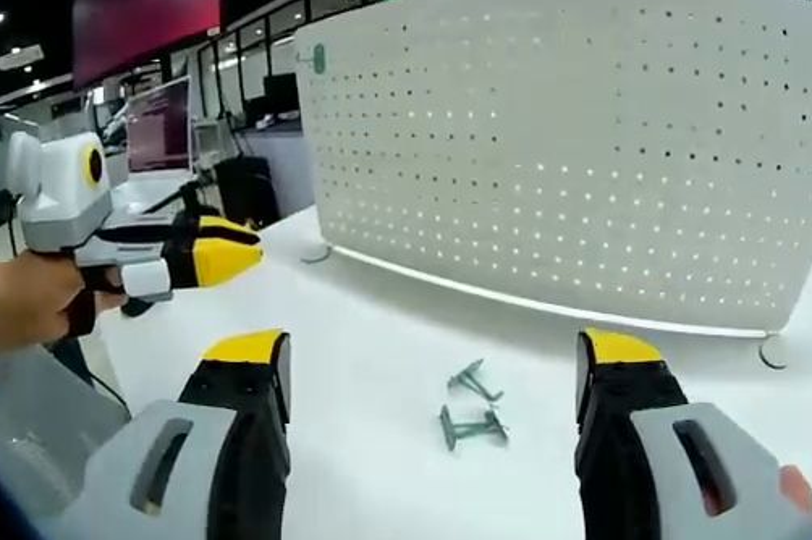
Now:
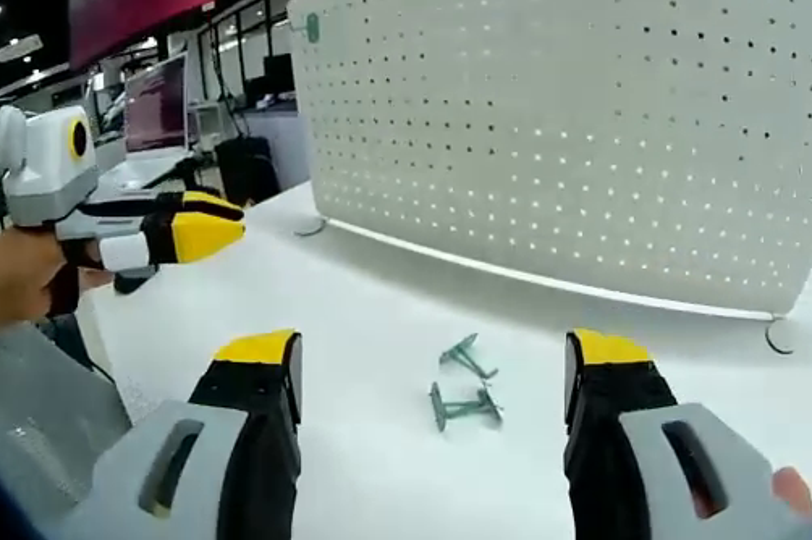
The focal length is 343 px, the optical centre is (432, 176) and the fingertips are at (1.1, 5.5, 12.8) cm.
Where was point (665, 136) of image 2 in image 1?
[661, 169]
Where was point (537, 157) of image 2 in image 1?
[539, 190]
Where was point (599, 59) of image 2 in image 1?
[597, 95]
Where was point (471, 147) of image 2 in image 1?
[474, 180]
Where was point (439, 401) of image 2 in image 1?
[448, 423]
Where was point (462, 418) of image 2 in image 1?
[470, 438]
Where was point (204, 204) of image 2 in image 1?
[221, 229]
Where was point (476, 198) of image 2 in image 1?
[480, 229]
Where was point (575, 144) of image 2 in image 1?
[574, 177]
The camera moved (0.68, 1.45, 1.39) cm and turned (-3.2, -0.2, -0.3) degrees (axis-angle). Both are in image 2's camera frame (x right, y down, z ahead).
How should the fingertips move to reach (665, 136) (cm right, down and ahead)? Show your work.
Match in image 1: (661, 169)
Lens distortion: too large to triangulate
Estimated depth ≈ 25.2 cm
Right of the camera ≈ 20.7 cm
Down from the camera ≈ -3.5 cm
Offset = (right, down, depth) - fingertips = (20.7, -3.5, 25.2) - (1.1, 5.5, 12.8) = (19.6, -9.0, 12.4) cm
If I closed now, would that point be between the fingertips? no
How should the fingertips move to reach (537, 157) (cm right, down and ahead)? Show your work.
Match in image 1: (539, 190)
Lens distortion: too large to triangulate
Estimated depth ≈ 32.9 cm
Right of the camera ≈ 10.5 cm
Down from the camera ≈ -1.9 cm
Offset = (right, down, depth) - fingertips = (10.5, -1.9, 32.9) - (1.1, 5.5, 12.8) = (9.4, -7.4, 20.1) cm
If I closed now, would that point be between the fingertips? no
